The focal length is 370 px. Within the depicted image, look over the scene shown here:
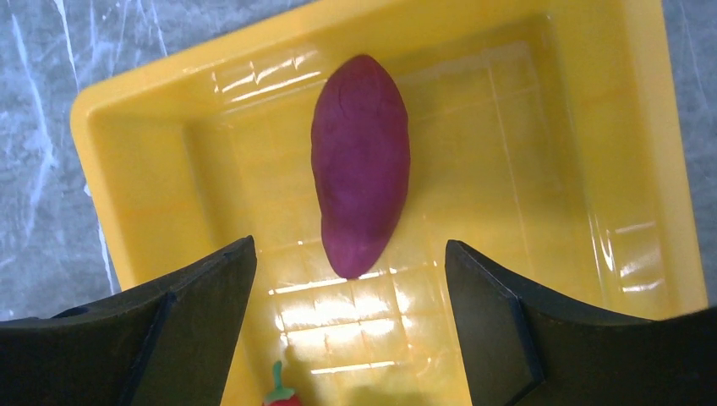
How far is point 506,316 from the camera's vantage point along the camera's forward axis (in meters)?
0.084

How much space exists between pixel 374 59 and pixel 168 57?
0.091 m

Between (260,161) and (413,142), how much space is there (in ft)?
0.300

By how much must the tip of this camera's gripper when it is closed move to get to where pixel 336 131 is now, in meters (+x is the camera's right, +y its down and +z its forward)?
(-0.007, -0.049, 0.013)

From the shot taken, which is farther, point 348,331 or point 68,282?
point 68,282

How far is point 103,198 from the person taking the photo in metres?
0.176

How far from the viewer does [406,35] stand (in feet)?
0.550

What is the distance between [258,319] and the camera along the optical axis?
236mm

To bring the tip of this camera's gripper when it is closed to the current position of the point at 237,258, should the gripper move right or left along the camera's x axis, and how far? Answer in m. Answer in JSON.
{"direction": "left", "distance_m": 0.038}

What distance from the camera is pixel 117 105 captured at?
0.171 m

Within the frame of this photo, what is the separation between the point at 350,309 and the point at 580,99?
16.6cm

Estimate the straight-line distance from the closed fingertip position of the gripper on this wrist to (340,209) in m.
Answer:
0.025

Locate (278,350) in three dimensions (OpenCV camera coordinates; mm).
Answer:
(-56, 96, 236)

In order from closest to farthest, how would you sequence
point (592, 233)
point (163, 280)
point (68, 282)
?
point (163, 280) → point (592, 233) → point (68, 282)

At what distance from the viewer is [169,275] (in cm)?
10.3

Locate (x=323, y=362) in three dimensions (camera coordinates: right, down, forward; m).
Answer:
(-0.026, 0.102, 0.231)

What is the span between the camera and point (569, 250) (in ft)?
0.629

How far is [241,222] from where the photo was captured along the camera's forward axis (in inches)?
8.99

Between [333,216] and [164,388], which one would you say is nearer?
[164,388]

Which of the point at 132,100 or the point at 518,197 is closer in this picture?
the point at 132,100

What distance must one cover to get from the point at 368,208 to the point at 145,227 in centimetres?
11.8

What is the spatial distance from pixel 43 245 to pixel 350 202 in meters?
0.257

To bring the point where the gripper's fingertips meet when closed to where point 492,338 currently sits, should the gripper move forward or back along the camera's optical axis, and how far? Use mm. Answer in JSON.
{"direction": "back", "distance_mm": 55}

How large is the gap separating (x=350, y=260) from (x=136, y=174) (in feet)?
0.394

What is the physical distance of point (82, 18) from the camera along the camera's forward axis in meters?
0.234

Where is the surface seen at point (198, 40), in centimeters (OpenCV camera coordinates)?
(-10.1, -9.7, 22.0)

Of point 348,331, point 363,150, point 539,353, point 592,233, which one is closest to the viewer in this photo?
point 539,353
